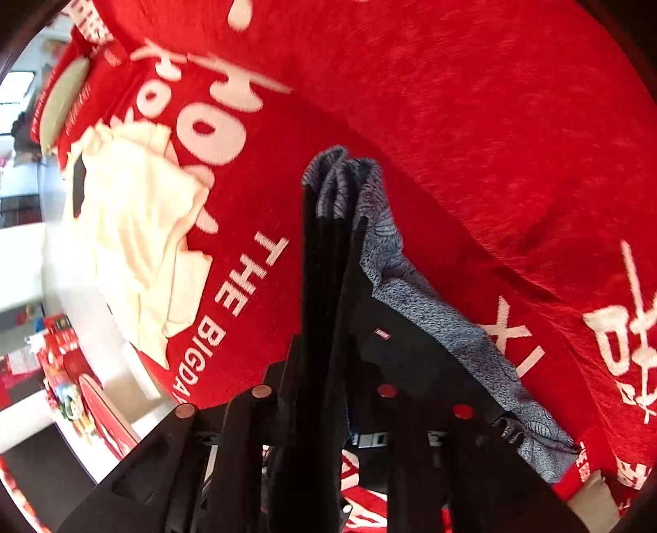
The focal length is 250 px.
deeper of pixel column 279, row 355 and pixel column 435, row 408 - pixel column 279, row 355
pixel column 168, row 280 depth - 0.26 m
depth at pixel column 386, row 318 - 0.21 m
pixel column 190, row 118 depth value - 0.24 m
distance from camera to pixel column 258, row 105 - 0.22 m
